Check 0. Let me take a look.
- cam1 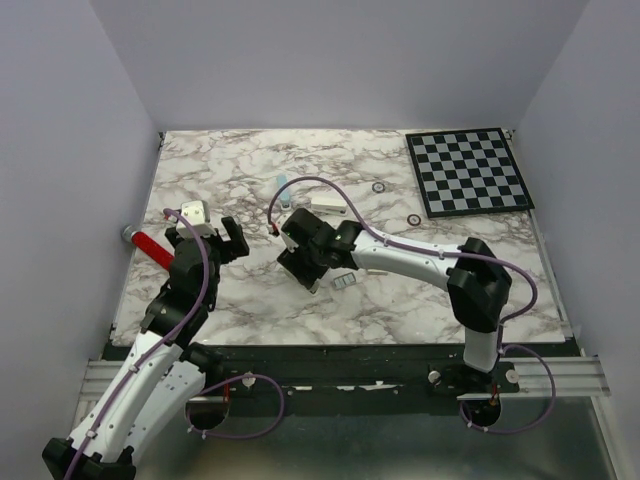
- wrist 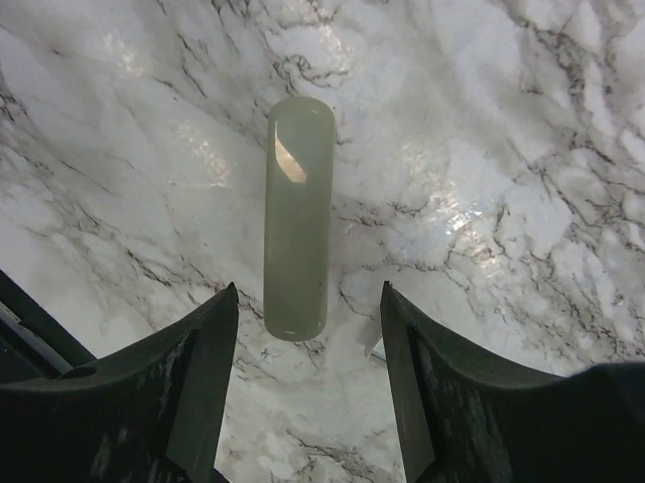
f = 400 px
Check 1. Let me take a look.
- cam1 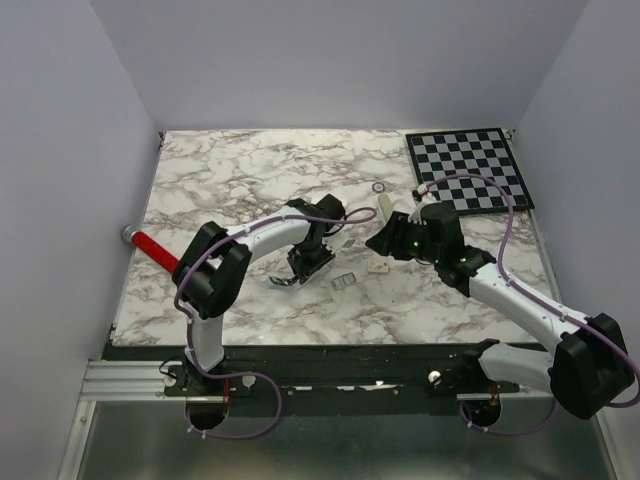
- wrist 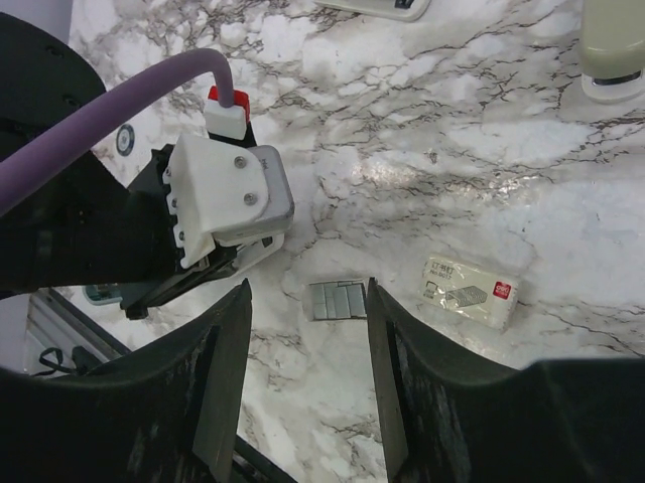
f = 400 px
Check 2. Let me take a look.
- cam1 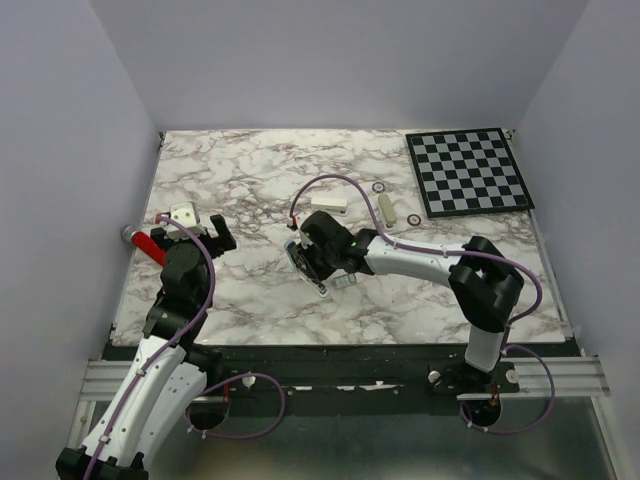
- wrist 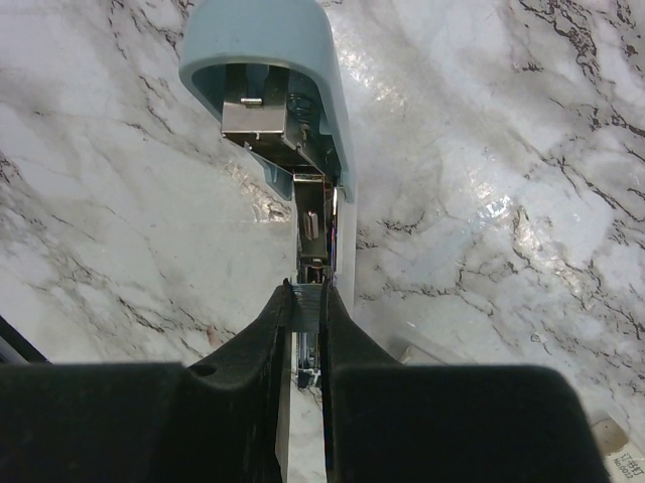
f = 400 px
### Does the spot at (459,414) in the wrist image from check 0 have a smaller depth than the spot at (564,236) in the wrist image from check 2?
Yep

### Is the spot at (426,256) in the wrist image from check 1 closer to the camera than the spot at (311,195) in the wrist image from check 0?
Nope

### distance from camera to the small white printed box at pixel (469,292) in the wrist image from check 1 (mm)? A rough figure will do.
229 mm

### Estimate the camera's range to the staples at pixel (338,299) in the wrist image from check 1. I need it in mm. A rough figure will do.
289 mm

